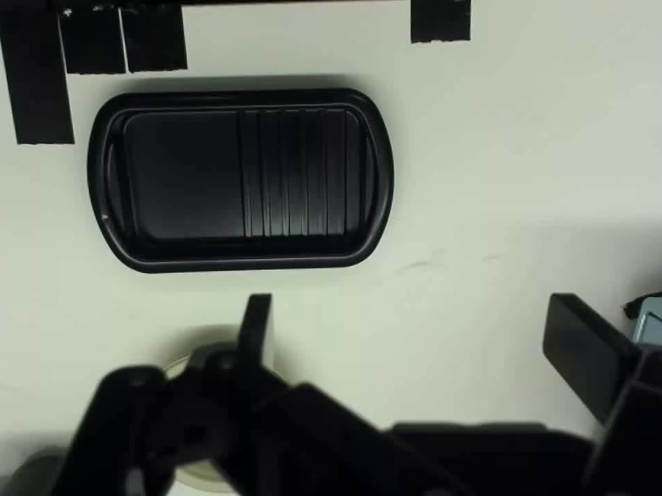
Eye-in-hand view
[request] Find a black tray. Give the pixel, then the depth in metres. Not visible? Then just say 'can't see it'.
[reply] (237, 180), 0.441 m
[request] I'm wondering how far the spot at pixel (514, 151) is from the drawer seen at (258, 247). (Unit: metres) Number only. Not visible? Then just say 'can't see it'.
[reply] can't see it
